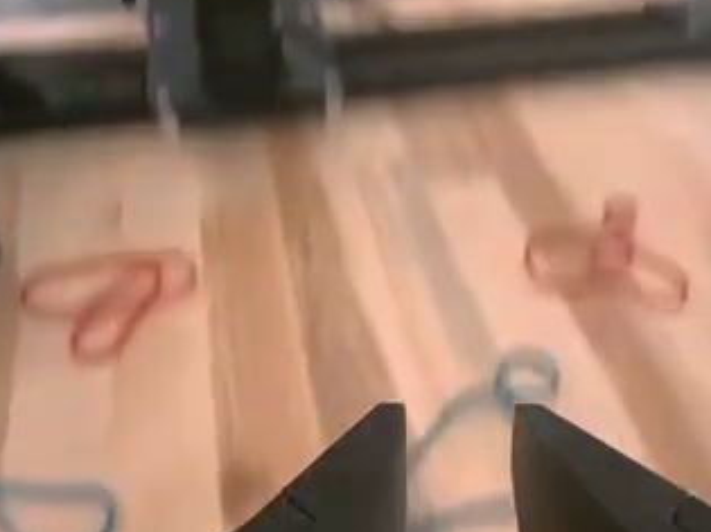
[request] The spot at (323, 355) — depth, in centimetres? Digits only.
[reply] 34.2
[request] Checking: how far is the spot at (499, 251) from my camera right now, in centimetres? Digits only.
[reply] 39.4
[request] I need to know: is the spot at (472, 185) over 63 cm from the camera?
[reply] No.
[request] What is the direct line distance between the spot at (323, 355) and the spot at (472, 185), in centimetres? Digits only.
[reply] 15.6
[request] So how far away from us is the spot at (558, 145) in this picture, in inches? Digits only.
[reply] 18.5
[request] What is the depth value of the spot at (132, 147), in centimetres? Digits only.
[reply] 47.5
